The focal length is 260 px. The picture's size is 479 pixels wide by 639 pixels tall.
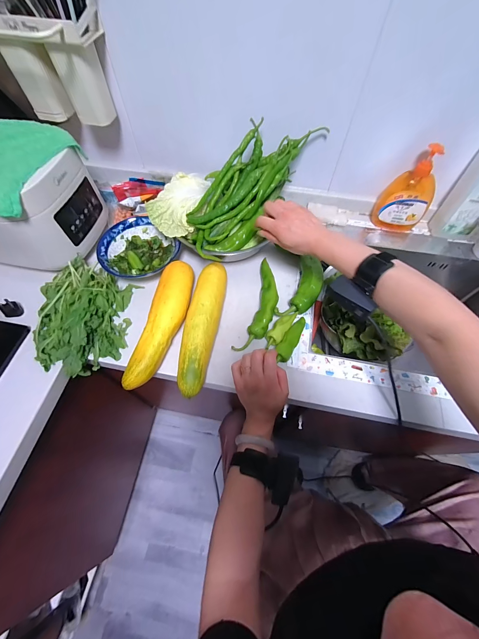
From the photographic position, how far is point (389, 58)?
0.453m

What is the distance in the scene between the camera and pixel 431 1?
39.6 cm

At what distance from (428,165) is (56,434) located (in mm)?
951

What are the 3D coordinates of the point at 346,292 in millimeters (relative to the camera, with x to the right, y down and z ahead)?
(153, -38, 372)

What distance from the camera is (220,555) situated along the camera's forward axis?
318mm

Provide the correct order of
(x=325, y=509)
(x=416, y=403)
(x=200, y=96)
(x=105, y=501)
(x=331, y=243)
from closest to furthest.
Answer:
(x=331, y=243) < (x=416, y=403) < (x=325, y=509) < (x=200, y=96) < (x=105, y=501)

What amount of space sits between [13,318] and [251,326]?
0.485 metres

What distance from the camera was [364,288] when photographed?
37.0 cm

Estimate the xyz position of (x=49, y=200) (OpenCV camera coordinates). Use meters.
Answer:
(-0.337, -0.212, 0.464)

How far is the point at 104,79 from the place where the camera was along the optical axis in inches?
21.02

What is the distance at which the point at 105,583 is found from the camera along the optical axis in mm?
880

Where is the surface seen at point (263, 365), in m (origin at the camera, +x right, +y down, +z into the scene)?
(0.040, 0.076, 0.435)

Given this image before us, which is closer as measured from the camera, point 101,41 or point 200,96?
point 101,41

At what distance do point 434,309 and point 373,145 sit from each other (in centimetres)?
44.7

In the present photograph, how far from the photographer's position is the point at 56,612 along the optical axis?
65.0 cm

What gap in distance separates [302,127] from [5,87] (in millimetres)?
664

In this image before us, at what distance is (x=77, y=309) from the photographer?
49.7cm

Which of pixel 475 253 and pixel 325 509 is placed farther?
pixel 475 253

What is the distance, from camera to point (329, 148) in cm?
59.0

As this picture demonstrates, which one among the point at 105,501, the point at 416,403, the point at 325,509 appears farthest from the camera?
the point at 105,501

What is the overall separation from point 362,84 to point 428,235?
371mm

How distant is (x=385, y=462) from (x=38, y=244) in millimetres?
1225

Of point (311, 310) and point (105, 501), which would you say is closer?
point (311, 310)
